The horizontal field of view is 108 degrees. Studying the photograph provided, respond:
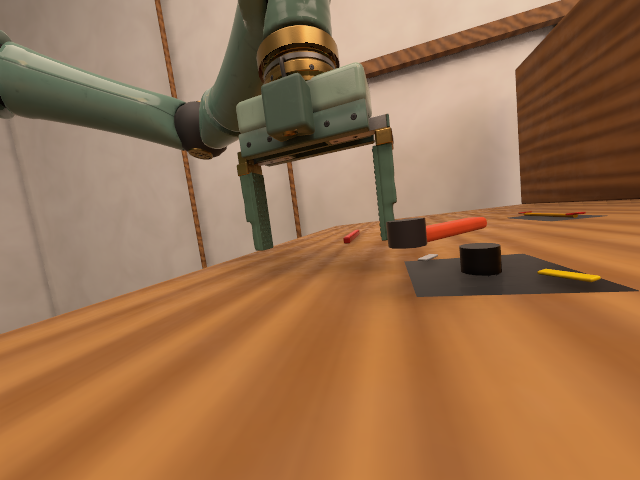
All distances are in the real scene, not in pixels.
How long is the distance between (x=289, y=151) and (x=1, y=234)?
305.2 cm

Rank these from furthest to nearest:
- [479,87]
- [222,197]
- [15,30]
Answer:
[15,30]
[222,197]
[479,87]

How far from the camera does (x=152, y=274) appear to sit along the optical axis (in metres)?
1.76

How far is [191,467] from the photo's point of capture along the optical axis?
51 millimetres

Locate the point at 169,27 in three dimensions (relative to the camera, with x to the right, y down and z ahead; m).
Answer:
(-0.943, -1.331, 1.458)

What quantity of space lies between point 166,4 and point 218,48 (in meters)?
0.47

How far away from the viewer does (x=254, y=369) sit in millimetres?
84

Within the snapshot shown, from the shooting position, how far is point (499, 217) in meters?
0.53

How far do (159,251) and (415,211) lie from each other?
176.2 cm

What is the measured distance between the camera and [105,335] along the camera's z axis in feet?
0.44

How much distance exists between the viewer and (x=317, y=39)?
6.73 inches

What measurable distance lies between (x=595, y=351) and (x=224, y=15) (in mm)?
1959

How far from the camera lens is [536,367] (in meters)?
0.07

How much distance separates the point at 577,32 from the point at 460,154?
0.50 metres

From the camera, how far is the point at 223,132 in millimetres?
352

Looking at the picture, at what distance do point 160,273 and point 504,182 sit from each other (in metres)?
2.21

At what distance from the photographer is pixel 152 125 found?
0.36 metres

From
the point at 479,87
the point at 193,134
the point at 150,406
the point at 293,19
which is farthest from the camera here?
the point at 479,87

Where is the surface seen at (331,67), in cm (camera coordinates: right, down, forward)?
(0.9, -13.7, 18.4)

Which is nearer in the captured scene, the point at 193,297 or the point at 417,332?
the point at 417,332

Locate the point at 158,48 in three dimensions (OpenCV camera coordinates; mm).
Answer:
(-1039, -1233, 1498)

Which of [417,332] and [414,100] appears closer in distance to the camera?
[417,332]
